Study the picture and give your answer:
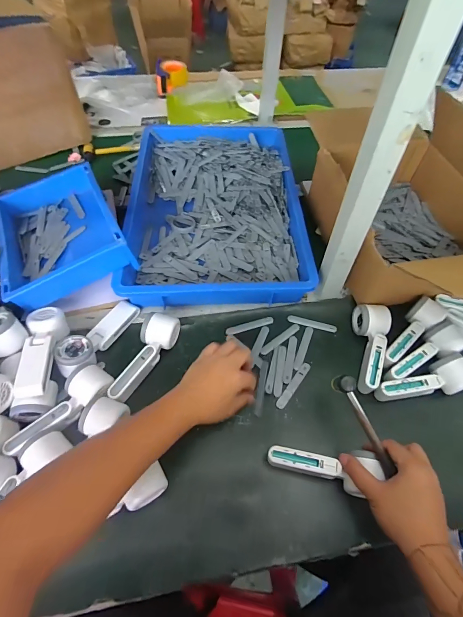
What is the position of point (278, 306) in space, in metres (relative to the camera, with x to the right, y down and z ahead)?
(0.099, -0.004, 0.659)

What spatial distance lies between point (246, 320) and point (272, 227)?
239 mm

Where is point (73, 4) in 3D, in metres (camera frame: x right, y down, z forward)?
(-0.931, -1.797, 1.926)

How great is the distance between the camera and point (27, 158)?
2.904 feet

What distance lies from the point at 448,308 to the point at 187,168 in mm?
695

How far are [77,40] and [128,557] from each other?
2.69m

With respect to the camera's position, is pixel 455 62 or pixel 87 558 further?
pixel 455 62

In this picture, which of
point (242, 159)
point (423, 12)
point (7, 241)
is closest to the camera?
point (423, 12)

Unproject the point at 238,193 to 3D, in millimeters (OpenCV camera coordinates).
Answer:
(20, -284, 794)

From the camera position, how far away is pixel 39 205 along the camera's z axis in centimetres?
73.9

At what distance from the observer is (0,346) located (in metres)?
0.54

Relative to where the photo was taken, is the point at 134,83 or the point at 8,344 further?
the point at 134,83

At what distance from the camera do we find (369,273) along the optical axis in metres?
0.57

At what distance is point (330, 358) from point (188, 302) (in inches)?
11.37

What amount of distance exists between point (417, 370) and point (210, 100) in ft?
3.71

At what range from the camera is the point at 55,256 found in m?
0.64

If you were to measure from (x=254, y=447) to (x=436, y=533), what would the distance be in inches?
10.04

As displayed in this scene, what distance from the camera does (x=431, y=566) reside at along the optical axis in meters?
0.34

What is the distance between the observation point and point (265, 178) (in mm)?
782

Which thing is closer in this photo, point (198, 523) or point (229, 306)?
point (198, 523)

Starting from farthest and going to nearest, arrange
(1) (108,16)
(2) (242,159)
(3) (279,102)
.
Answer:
(1) (108,16) → (3) (279,102) → (2) (242,159)

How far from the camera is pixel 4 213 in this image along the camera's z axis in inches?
27.40

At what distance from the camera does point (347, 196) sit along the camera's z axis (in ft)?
1.56
